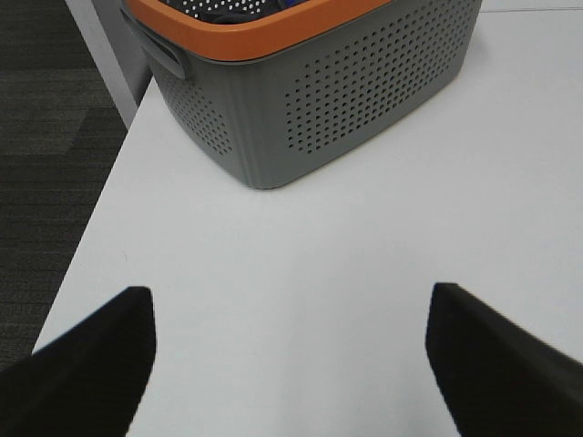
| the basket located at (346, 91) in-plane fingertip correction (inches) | right by 2.3 / up by 0.7 |
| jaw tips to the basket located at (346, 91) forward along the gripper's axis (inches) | 12.8 |
